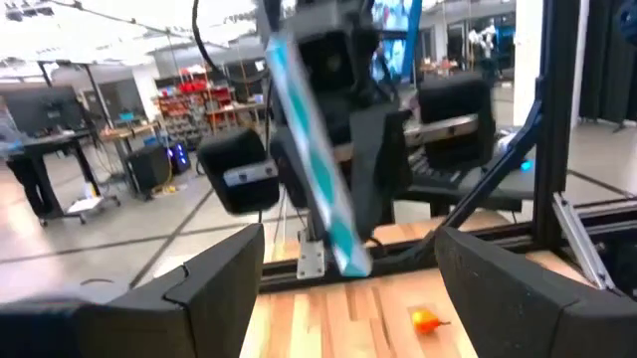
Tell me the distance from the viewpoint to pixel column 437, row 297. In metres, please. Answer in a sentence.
By my estimate, pixel column 437, row 297 is 0.50 m from the camera.
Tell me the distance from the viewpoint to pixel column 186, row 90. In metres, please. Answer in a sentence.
By my estimate, pixel column 186, row 90 is 4.74 m from the camera.
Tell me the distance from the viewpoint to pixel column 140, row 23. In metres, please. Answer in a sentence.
By my estimate, pixel column 140, row 23 is 4.29 m from the camera.
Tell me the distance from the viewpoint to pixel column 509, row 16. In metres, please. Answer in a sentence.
By my estimate, pixel column 509, row 16 is 4.36 m from the camera.
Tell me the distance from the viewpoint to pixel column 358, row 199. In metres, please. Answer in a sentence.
By my estimate, pixel column 358, row 199 is 0.16 m from the camera.
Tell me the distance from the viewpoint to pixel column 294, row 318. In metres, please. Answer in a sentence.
By my estimate, pixel column 294, row 318 is 0.50 m from the camera.
